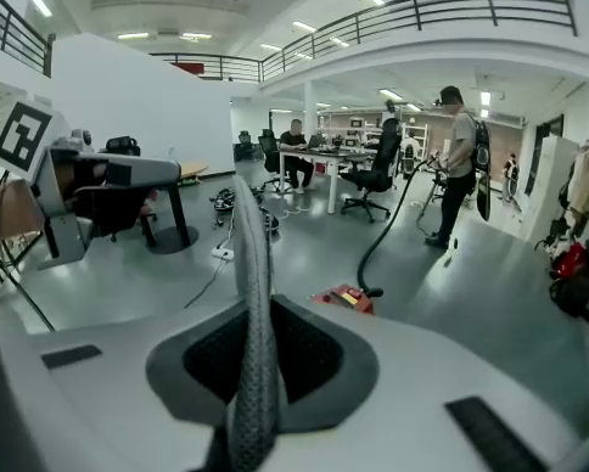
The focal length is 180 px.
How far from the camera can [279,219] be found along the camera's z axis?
2.182 m

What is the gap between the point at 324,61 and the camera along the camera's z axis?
290.0 centimetres

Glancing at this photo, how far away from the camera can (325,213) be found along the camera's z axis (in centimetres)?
235.0

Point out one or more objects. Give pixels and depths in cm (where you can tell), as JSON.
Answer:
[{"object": "bag", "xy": [253, 284]}, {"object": "vacuum cleaner", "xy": [347, 297], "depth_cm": 70.4}, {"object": "person", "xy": [458, 159]}]

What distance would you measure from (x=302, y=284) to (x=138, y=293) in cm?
120.7

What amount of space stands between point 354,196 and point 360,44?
2.895m

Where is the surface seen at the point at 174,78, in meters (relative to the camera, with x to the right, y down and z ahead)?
(-2.358, -3.128, 2.335)

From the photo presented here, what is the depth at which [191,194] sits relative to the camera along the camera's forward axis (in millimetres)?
2909

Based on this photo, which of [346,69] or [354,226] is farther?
[346,69]

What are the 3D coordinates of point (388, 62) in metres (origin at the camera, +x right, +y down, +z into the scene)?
(1.773, -2.859, 2.171)

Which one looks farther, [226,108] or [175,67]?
[226,108]

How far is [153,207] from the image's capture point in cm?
233.1

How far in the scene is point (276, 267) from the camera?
1.466m

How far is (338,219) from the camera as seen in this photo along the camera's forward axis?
2.217 meters

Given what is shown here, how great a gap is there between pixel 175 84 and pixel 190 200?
2553mm

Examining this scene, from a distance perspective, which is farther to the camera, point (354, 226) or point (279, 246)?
point (354, 226)

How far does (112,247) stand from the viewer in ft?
4.620

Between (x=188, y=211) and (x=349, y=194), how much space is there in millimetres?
2613
